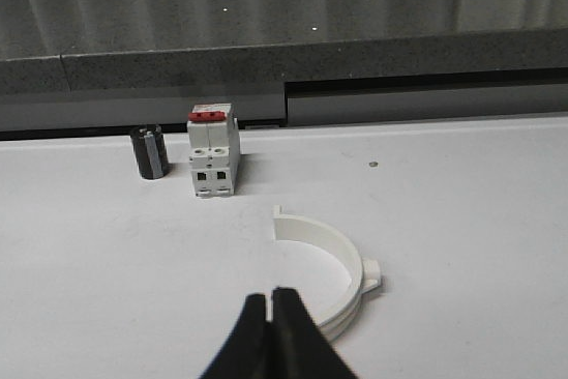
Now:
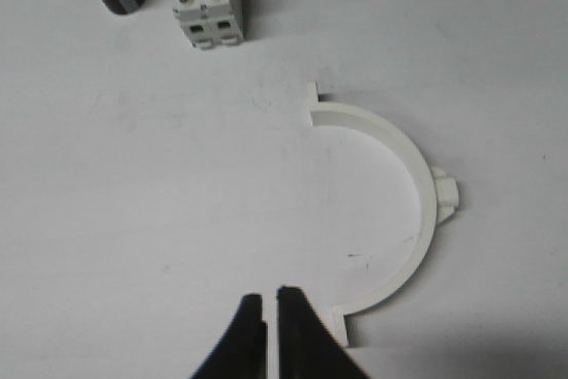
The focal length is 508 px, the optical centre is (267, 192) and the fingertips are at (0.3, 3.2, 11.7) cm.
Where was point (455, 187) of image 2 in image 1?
[378, 266]
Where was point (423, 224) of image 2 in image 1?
[350, 287]
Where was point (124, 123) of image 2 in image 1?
[130, 233]
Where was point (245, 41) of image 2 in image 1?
[234, 195]
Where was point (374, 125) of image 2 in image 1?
[321, 228]
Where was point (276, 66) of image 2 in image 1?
[254, 208]
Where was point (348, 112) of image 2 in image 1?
[302, 220]
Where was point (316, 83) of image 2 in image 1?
[280, 206]
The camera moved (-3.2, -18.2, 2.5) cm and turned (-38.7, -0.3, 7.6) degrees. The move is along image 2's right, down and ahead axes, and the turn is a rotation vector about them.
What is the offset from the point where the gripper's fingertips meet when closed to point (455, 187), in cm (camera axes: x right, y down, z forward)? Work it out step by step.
Match in image 1: (378, 266)
Lens distortion: small
With the camera's turn undone = (378, 266) rotated by (38.7, 0.3, -7.6) degrees = (383, -125)
Shift in y = -125 - 187 = -312 px
Pixels from centre = -125 - 192 = -317 px
Depth = (focal length * move down - pixels from centre * move ahead) / shift = (508 * (-18.2) - (-317) * 2.5) / (-312) = (-9245.6 - (-792.5)) / (-312) = -8453.1 / (-312) = 27.1 cm
Right of the camera = (x - centre x) * depth / focal length = (455 - 267) * 27.1 / 508 = 10.0 cm
Down from the camera = (y - centre y) * depth / focal length = (187 - 192) * 27.1 / 508 = -0.3 cm
Offset = (right, down, depth) - fingertips = (10.0, -0.3, 27.1) - (0.3, 3.2, 11.7) = (9.7, -3.5, 15.4) cm
Between the fingers? no
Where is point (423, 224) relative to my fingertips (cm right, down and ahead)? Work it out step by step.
Match in image 1: (350, 287)
Lens distortion: small
With the camera's turn undone = (350, 287) rotated by (38.7, 0.3, -7.6) degrees = (351, -93)
Shift in y = -93 - 224 = -317 px
Pixels from centre = -93 - 192 = -285 px
Depth = (focal length * move down - pixels from centre * move ahead) / shift = (508 * (-18.2) - (-285) * 2.5) / (-317) = (-9245.6 - (-712.5)) / (-317) = -8533.1 / (-317) = 26.9 cm
Right of the camera = (x - centre x) * depth / focal length = (423 - 267) * 26.9 / 508 = 8.3 cm
Down from the camera = (y - centre y) * depth / focal length = (224 - 192) * 26.9 / 508 = 1.7 cm
Offset = (right, down, depth) - fingertips = (8.3, 1.7, 26.9) - (0.3, 3.2, 11.7) = (8.0, -1.5, 15.2) cm
Between the fingers? no
